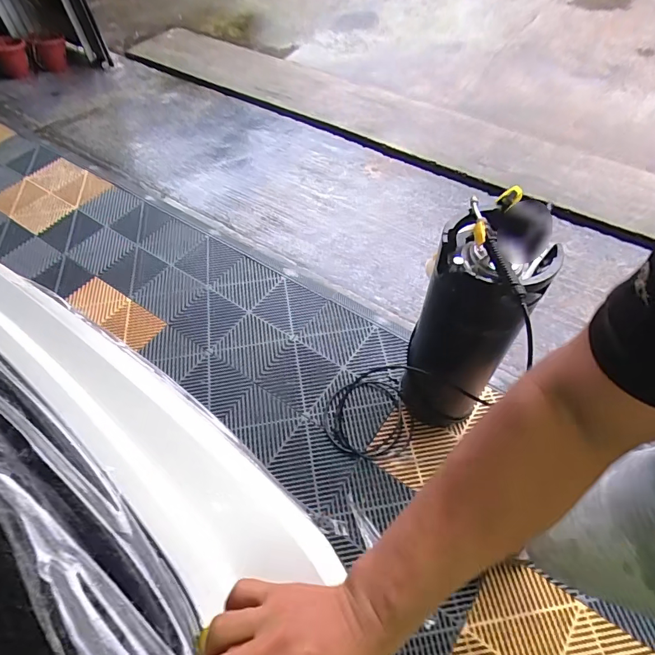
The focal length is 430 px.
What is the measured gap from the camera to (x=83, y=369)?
0.533 metres

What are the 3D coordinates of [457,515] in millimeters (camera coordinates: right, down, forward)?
(98, 143, 324)

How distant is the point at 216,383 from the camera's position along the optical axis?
4.245 feet

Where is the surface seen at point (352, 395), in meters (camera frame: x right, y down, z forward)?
(0.072, 0.198, 1.245)

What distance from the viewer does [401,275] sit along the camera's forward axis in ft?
5.063

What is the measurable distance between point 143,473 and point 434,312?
0.614m

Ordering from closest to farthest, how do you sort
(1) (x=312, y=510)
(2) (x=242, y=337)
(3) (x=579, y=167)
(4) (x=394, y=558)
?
(4) (x=394, y=558), (1) (x=312, y=510), (2) (x=242, y=337), (3) (x=579, y=167)

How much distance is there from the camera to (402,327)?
1.383m

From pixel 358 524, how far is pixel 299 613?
81.4 centimetres

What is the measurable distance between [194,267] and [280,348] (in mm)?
503

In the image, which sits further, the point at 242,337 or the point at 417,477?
the point at 242,337

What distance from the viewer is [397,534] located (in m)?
0.332

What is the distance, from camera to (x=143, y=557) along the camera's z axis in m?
0.376

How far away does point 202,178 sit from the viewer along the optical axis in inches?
80.15

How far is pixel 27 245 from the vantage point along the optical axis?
68.25 inches

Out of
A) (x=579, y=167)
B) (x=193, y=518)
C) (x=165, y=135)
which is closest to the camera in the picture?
(x=193, y=518)

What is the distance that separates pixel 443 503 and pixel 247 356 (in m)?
1.069

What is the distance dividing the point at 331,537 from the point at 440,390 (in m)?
0.447

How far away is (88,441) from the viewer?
0.461 m

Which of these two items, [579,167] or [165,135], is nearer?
[579,167]

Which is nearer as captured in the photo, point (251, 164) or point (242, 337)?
point (242, 337)

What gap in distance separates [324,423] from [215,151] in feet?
5.463

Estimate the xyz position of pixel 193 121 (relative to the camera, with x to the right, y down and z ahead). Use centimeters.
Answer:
(-78.7, -121.2, 252.2)
